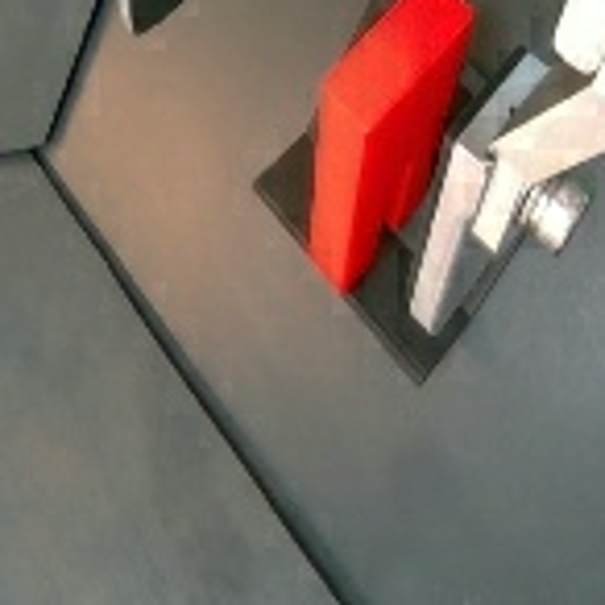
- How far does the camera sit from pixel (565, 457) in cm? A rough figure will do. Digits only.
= 33
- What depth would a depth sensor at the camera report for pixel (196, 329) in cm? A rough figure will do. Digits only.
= 43
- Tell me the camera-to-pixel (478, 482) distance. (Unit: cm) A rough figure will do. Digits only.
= 35
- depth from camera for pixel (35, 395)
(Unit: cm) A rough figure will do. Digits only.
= 42
